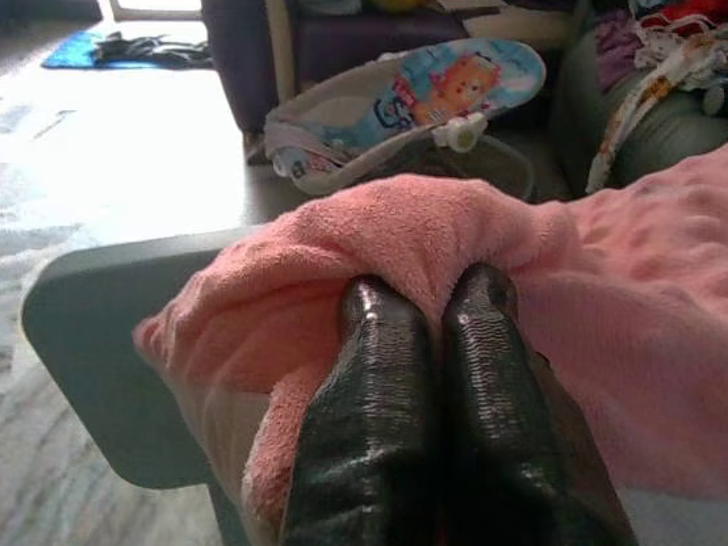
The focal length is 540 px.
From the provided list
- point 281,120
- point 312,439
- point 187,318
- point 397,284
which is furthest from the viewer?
point 281,120

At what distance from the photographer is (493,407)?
0.061 m

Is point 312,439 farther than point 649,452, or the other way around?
point 649,452

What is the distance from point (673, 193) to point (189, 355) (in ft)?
0.549

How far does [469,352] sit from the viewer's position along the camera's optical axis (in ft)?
0.229

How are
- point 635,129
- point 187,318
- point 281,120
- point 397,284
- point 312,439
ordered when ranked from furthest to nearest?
point 281,120, point 635,129, point 187,318, point 397,284, point 312,439

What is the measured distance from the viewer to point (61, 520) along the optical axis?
2.610 ft

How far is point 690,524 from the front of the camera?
0.306 ft

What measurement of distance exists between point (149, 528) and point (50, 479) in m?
0.181

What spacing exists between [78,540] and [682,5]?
1.350 m

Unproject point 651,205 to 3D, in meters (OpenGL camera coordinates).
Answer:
(0.100, 0.023, -0.181)

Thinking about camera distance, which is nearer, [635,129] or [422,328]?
[422,328]

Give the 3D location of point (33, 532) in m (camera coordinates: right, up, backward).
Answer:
(-0.465, -0.366, -0.786)

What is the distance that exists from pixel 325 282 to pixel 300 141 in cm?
112.2

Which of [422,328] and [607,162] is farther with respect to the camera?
[607,162]

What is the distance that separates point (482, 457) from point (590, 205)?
0.177 m

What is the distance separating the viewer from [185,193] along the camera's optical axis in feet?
4.407

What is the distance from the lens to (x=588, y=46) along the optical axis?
1.126 meters

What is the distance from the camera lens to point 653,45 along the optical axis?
973 millimetres

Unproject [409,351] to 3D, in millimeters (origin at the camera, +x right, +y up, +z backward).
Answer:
(6, -10, -71)

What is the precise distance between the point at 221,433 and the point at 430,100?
1231 mm

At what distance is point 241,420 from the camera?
120 mm

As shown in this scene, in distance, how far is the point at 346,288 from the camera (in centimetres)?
9.8
